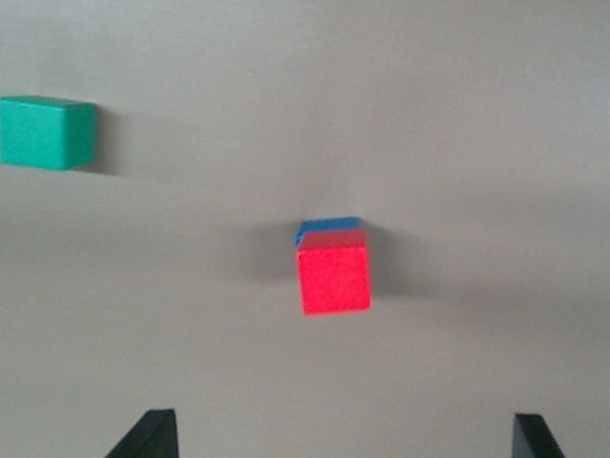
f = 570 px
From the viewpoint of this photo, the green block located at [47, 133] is 0.414 m away.
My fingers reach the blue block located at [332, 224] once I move 0.034 m to the left, 0.020 m up and 0.311 m forward.
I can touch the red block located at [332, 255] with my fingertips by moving 0.027 m to the left, 0.008 m up and 0.237 m forward.
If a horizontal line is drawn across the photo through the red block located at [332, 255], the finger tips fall below it.
